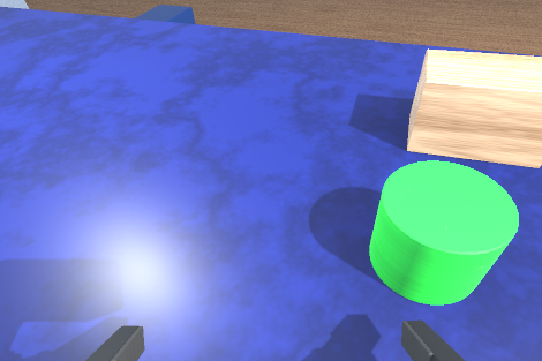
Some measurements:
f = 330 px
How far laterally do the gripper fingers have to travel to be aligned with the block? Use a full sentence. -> Measured left/right from the fingertips, the block sits 12.6 cm to the right.
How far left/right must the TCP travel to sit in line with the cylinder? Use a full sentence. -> The left/right gap between the gripper fingers and the cylinder measures 6.4 cm to the right.
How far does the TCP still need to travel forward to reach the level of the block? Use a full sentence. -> The gripper's remaining advance to be level with the block is 7.6 cm.
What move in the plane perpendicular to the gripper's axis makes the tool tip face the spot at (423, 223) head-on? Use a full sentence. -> Lining the jaws up with the spot at (423, 223) requires a translation of 6.0 cm to the right and 4.0 cm up.
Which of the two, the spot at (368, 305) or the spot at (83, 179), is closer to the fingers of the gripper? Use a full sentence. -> Given the spot at (368, 305) and the spot at (83, 179), the closer one to the gripper is the spot at (368, 305).
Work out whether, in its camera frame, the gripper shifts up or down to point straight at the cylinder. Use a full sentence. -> Pointing the TCP at the cylinder means moving it in the image up.
